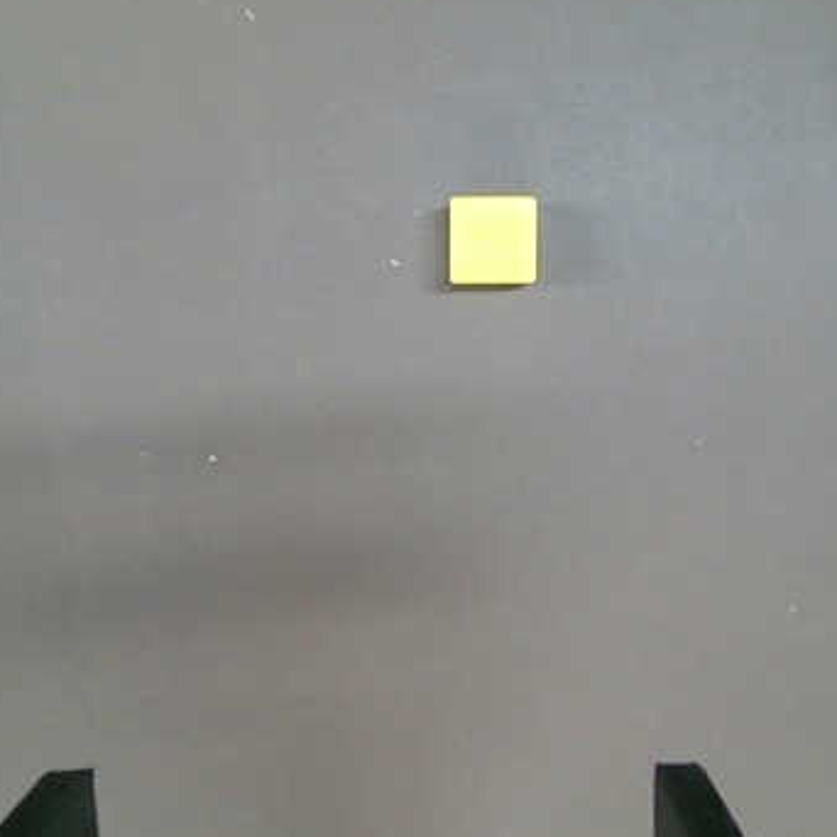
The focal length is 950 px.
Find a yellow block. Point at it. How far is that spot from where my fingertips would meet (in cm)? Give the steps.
Where the fingertips would meet: pixel (377, 784), depth ≈ 16.4 cm
Yellow block: pixel (490, 226), depth ≈ 55.0 cm
Ahead = object depth − fingertip depth = 55.0 − 16.4 = 38.6 cm
Right of the fingertips ≈ 4.1 cm
Down from the fingertips ≈ -18.3 cm
Distance = √(ahead² + right² + down²) = √(38.6² + 4.1² + (-18.3)²) = 42.9 cm
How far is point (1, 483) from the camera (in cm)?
63.0
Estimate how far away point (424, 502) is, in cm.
62.1
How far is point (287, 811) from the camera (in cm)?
66.2
